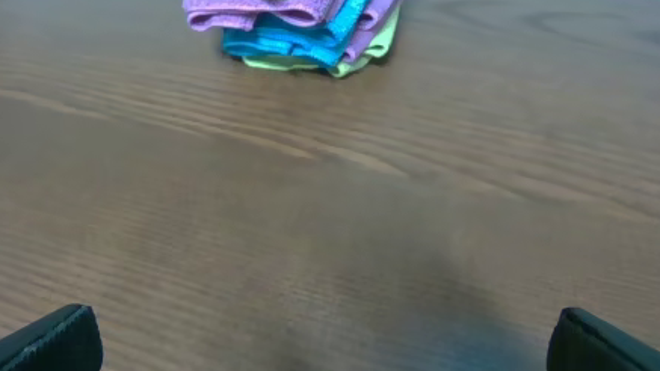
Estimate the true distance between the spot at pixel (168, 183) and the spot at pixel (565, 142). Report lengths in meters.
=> approx. 0.277 m
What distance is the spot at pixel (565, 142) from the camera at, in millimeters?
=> approx. 353 mm
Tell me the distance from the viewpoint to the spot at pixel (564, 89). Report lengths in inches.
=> approx. 15.7 in
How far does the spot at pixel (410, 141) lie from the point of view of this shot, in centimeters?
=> approx. 34.9 cm
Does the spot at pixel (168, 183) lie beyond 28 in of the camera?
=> no
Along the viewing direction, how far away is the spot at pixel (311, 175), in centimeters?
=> approx. 32.2 cm
